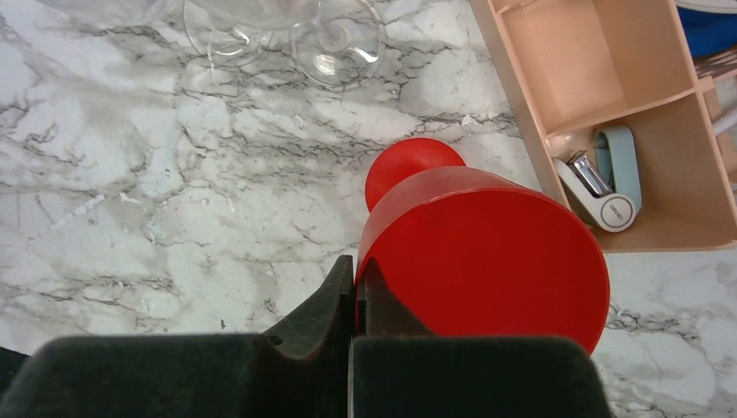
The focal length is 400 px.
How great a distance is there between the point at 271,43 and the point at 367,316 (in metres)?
0.26

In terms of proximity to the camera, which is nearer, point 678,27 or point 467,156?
point 678,27

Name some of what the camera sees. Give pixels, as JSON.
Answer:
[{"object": "red wine glass", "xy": [483, 249]}]

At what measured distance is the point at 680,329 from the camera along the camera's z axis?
29.7 centimetres

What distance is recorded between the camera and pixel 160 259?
33.1 centimetres

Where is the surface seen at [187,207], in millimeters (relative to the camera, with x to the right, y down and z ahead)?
(-145, -1, 319)

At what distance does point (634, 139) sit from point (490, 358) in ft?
0.93

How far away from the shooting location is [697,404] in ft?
1.01

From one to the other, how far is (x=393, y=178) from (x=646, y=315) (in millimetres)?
225

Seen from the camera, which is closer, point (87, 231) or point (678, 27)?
point (678, 27)

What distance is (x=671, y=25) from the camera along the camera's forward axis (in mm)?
184

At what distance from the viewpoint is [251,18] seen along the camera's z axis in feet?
0.94

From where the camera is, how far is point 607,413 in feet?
0.10

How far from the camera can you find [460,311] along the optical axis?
151 mm

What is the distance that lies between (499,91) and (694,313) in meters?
0.23

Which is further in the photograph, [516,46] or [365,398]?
[516,46]

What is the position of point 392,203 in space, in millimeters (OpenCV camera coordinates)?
(9, -2, 146)

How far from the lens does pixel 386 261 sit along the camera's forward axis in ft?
0.48
